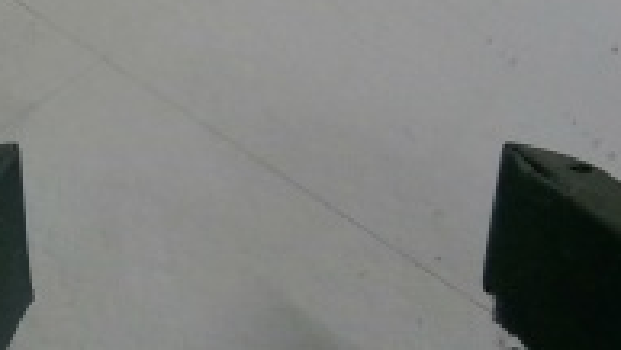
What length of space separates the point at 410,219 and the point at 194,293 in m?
0.051

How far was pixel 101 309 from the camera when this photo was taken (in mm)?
136

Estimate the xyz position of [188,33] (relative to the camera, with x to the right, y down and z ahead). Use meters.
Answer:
(-0.034, -0.039, 0.189)

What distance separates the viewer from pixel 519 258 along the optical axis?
97 millimetres

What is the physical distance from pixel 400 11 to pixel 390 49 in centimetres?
1.7

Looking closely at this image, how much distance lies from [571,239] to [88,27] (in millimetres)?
142

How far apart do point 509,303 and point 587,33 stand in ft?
0.440

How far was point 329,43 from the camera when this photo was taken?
193mm

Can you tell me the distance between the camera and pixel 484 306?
151 millimetres

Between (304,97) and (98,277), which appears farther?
(304,97)

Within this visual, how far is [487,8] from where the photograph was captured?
21.2 centimetres

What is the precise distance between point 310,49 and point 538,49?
0.063 m

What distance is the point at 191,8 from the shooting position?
19.6cm

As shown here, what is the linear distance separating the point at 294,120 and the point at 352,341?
5.8 cm

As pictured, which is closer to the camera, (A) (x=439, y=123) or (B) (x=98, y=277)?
(B) (x=98, y=277)

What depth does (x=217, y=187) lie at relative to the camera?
15.8 cm

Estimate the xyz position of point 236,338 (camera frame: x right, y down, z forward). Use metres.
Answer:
(-0.015, 0.032, 0.137)

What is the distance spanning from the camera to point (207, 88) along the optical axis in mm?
177

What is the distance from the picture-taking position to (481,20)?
0.683 ft

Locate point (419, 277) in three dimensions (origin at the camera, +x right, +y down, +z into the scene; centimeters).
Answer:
(2.2, 2.1, 15.3)
